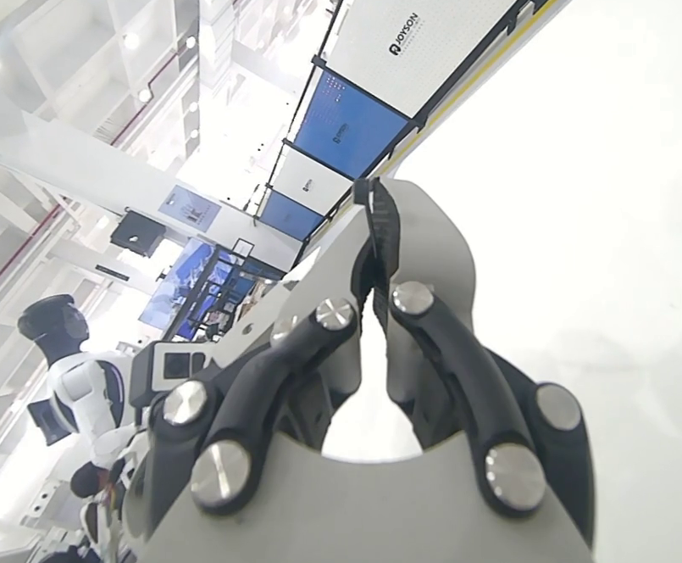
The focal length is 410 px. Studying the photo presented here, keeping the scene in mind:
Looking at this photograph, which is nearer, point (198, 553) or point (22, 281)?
point (198, 553)

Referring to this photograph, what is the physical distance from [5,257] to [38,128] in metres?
2.501

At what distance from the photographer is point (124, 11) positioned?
5.280 meters

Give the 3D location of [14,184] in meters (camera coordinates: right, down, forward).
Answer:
(-4.515, -1.445, 5.695)

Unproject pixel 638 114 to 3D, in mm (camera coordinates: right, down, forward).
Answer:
(192, -106, 208)

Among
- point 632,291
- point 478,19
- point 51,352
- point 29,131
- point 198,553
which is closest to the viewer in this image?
point 198,553

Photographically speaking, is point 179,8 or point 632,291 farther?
point 179,8

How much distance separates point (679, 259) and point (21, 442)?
8.426 meters

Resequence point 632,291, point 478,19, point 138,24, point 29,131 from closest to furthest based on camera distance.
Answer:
1. point 632,291
2. point 478,19
3. point 29,131
4. point 138,24

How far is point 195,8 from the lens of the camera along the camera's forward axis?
6037 mm

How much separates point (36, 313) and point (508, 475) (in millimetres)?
1889

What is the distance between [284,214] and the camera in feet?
16.564

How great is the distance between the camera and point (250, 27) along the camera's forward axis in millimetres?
6122

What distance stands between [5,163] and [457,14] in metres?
5.310

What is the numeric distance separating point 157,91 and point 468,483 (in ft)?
25.604

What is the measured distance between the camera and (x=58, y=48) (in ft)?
16.495

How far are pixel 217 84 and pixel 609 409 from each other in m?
7.556

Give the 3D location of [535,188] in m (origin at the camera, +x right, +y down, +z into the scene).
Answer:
(0.160, -0.076, 0.283)

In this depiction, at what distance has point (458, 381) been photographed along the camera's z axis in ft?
0.252

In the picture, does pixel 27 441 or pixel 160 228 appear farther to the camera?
pixel 27 441

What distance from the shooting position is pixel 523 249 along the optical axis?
0.891 ft

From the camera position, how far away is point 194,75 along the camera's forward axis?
6.456m

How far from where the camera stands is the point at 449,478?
6.8 cm
